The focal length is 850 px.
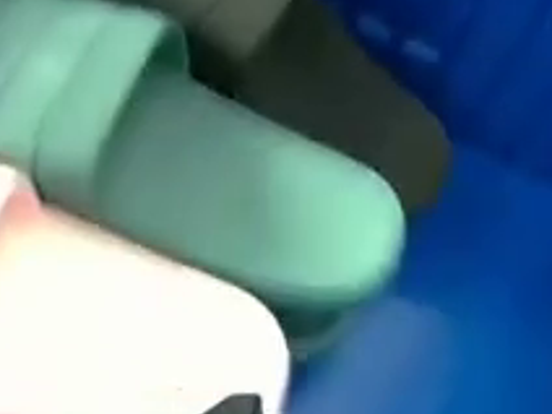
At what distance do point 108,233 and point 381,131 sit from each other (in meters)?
0.17

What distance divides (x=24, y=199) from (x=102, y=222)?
1.22 inches

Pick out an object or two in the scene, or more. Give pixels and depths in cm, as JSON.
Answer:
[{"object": "green slide", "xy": [128, 131], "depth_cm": 37.7}]

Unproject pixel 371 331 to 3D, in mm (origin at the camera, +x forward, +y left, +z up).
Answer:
(462, -53, -69)

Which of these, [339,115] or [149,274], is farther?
[339,115]

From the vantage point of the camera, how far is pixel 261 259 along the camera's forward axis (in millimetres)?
367

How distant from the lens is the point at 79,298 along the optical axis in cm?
33.6

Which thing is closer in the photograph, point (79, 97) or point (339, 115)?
point (79, 97)

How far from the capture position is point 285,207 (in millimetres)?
384

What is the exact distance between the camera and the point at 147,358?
1.096ft

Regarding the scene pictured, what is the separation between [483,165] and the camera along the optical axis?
1.755 feet

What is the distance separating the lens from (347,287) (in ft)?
1.21

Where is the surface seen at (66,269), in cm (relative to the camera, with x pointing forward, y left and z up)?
(33.8, 8.1, -2.5)

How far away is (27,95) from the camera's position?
1.184 feet

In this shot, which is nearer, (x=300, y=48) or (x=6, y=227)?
(x=6, y=227)

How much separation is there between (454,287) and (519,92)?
0.12 metres

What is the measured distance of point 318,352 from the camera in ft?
1.47

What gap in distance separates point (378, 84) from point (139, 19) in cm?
14.1
